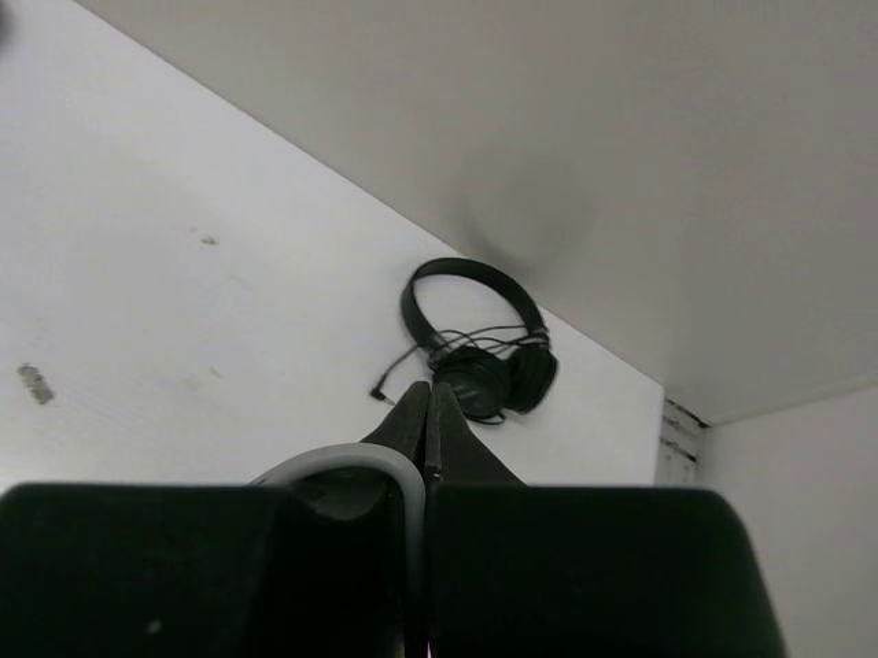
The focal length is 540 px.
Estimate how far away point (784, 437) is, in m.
0.598
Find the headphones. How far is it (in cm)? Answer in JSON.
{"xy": [489, 384], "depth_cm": 47.5}
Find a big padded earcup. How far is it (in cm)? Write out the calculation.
Location: (531, 363)
Endpoints: (530, 410), (532, 346)
Size in the image = sqrt((532 - 530)^2 + (410 - 346)^2) = 64 px
Real size: about 6.0 cm
Depth = focal length * real size / size in the image = 540 * 6.0 / 64 = 50.6 cm
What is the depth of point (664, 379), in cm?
65.0
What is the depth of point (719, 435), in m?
0.682
